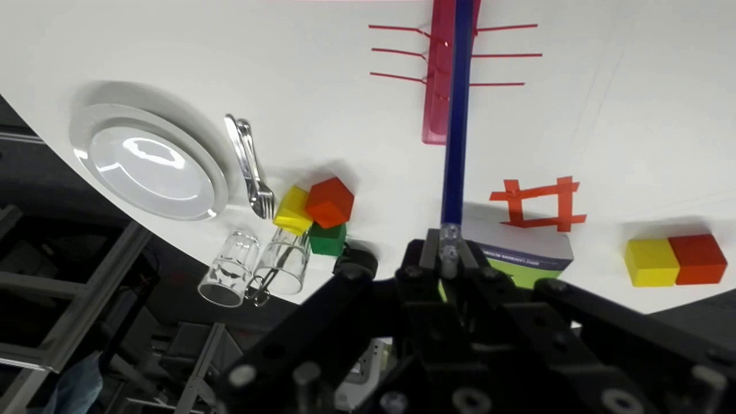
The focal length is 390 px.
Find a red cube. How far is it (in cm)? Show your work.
Location: (698, 253)
Edges: (696, 235), (700, 283)
Apparent span = sqrt((700 - 696)^2 + (283 - 235)^2) = 48 px
Physical span ≈ 6.6 cm
Distance = focal length * physical span / apparent span = 390 * 6.6 / 48 = 53.6 cm
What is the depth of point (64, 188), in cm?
200.6
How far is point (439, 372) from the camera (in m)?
0.08
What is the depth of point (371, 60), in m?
0.44
